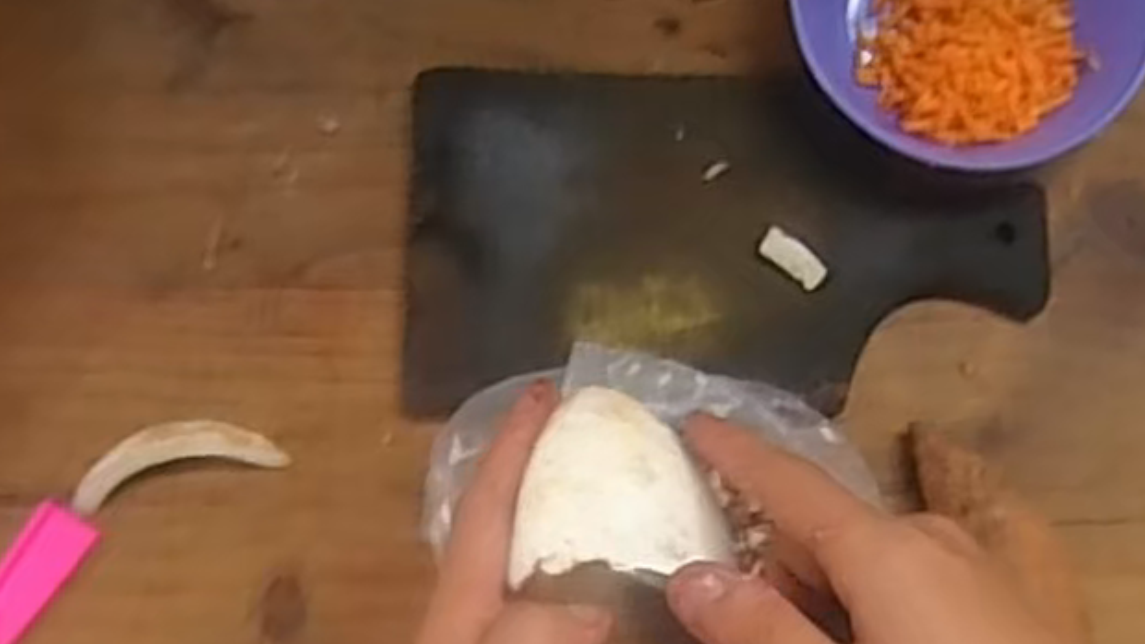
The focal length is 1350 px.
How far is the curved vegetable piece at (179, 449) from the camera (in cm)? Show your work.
Edges: (69, 506), (287, 453)
Actual span: about 8.7 cm
Span in pixels = sqrt((287 - 69)^2 + (506 - 453)^2) = 224 px
Distance from the camera = focal length * actual span / span in pixels = 1350 * 8.7 / 224 = 52.4 cm
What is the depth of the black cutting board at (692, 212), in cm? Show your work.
Edges: (403, 241), (1050, 241)
Actual span: about 26.4 cm
Span in pixels = 1050 - 403 = 647 px
Distance from the camera = focal length * actual span / span in pixels = 1350 * 26.4 / 647 = 55.1 cm
